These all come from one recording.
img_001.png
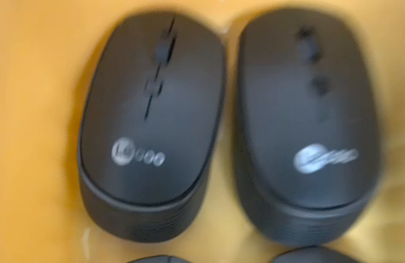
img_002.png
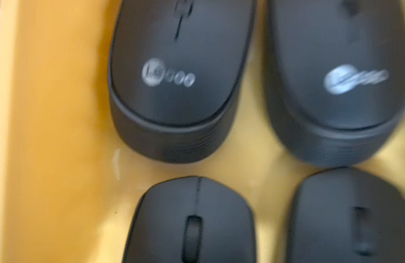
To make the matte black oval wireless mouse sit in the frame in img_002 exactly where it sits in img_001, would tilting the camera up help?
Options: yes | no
yes
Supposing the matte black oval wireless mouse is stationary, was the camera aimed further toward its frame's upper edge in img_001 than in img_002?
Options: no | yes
yes
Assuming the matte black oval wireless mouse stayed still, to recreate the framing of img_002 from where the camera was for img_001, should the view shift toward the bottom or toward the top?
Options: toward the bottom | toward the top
toward the bottom
